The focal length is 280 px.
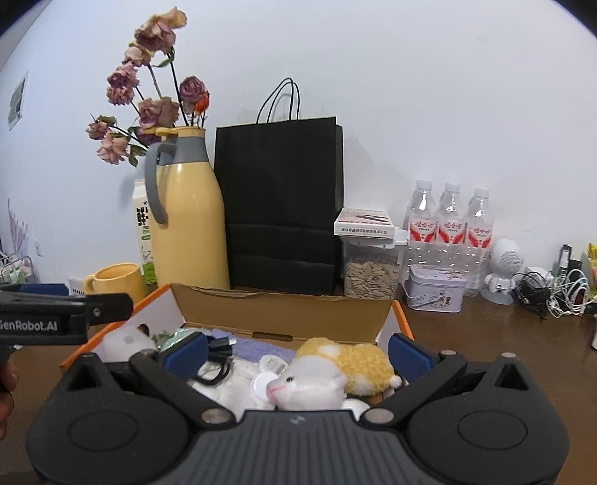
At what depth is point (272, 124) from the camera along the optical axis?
1.515ft

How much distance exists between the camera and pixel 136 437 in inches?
1.68

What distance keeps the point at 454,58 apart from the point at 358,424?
67.4 centimetres

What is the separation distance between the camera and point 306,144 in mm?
448

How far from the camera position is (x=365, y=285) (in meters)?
0.484

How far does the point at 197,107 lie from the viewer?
366mm

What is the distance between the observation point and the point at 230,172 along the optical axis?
51.3 cm

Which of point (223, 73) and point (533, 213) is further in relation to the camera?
point (223, 73)

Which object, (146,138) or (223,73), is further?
(223,73)

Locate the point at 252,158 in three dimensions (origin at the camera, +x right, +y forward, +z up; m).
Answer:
(-0.089, 0.493, 0.209)

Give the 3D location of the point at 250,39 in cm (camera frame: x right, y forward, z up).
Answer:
(-11.6, 48.9, 55.1)

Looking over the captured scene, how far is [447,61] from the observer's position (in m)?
0.402

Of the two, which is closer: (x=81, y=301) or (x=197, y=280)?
(x=81, y=301)

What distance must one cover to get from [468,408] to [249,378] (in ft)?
0.705

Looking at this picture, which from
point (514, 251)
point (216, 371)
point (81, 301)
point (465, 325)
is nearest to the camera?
point (81, 301)

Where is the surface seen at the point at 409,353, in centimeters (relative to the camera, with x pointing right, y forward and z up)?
(4.7, 10.9, -3.6)

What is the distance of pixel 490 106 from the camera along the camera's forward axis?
0.409 m

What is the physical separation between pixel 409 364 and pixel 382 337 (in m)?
0.247

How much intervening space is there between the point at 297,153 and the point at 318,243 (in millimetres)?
165

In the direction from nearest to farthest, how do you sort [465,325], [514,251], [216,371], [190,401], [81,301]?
1. [190,401]
2. [81,301]
3. [216,371]
4. [465,325]
5. [514,251]

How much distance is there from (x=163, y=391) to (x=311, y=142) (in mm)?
460

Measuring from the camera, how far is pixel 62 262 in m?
0.963

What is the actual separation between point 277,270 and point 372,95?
415mm
